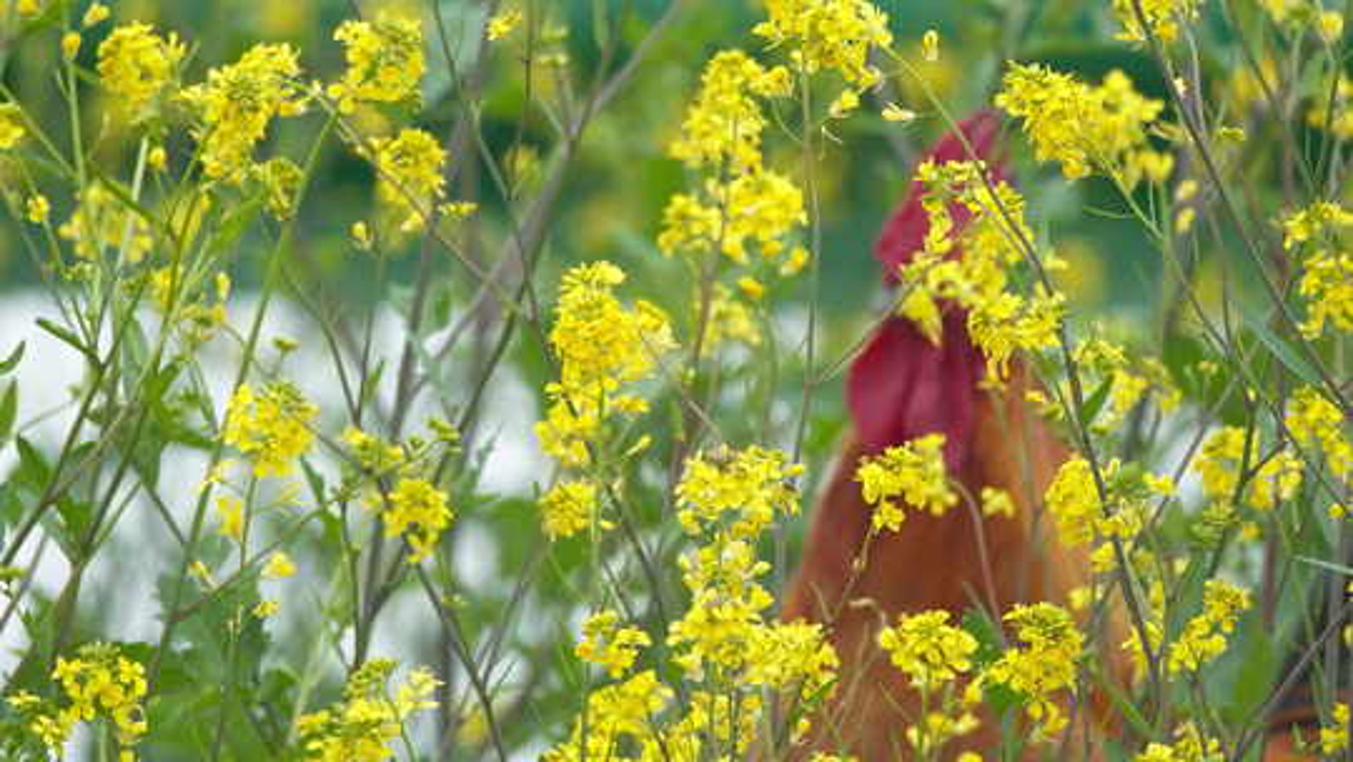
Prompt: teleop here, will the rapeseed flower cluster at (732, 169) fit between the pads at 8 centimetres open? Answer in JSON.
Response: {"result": true}

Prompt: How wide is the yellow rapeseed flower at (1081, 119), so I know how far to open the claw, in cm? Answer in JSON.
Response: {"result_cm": 3.6}

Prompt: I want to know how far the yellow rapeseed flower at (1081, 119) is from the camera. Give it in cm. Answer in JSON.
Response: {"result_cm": 113.8}

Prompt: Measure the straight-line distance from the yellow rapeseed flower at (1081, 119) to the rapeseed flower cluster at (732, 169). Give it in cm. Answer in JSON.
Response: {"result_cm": 14.6}

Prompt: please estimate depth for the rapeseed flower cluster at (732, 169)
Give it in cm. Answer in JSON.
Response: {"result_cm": 123.6}

